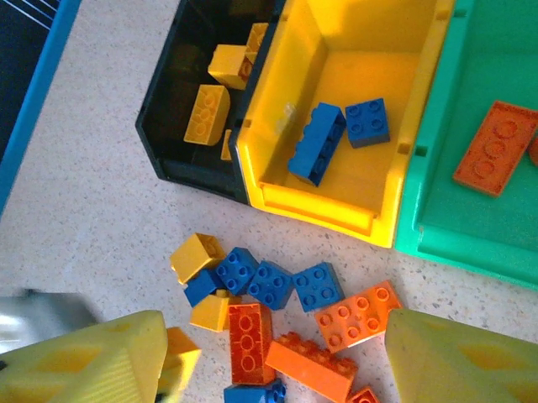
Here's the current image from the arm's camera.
Of the two upright gridlines in a rule-of-thirds overlay, which one, right or left, is more distant from the green bin at (x=437, y=218)?
=> left
To centre the black bin at (x=168, y=143), which direction would be productive to pan, left or right?
=> left
